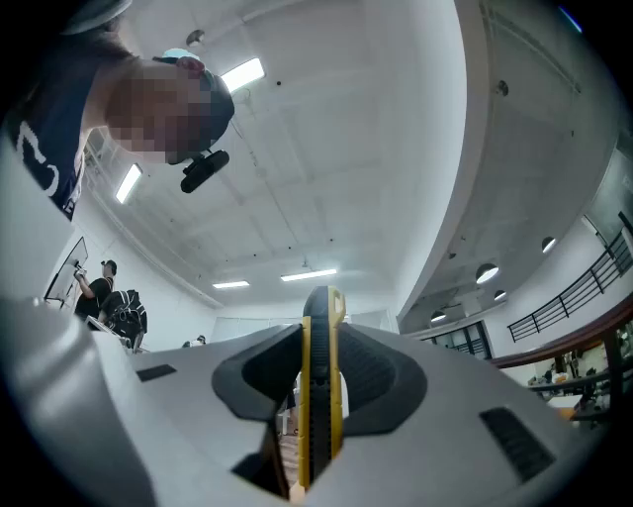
At what distance from the camera does pixel x=420, y=314 appear?
A: 5.0 meters
B: 2.1 meters
C: 3.2 meters
A: 5.0 meters
How far away does pixel x=430, y=330 sit from the point where this was shot?
A: 18.5 meters
B: 4.6 meters
C: 9.2 meters
B: 4.6 meters
Pixel x=275, y=170: more than 2 meters from the lens or not?
A: No
B: Yes
B: Yes
Which of pixel x=288, y=321 and pixel x=427, y=319 is at the greater distance from the camera?
A: pixel x=288, y=321
B: pixel x=427, y=319
B: pixel x=427, y=319
Can you tell how far pixel x=373, y=172 is from the camera?
A: 2.4 meters
B: 1.3 meters
A: 2.4 meters
Pixel x=419, y=319 — depth?
A: 9.3 meters
B: 5.0 meters
B: 5.0 meters
